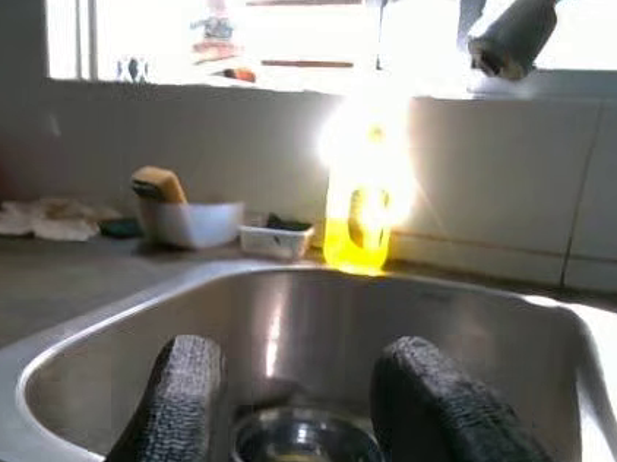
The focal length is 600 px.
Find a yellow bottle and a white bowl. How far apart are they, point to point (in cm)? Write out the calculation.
Yellow bottle: at (358, 215), depth ≈ 65.5 cm
White bowl: at (192, 221), depth ≈ 68.7 cm
Offset in the image plane ≈ 18.7 cm
Depth offset = 68.7 − 65.5 = 3.2 cm
Total distance = √(offset in the image plane² + depth offset²) = √(18.7² + 3.2²) = 19.0 cm
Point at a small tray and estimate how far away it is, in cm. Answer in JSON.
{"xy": [275, 236], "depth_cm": 68.7}
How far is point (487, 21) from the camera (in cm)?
40.9
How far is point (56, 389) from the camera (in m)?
0.389
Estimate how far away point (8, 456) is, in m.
0.266
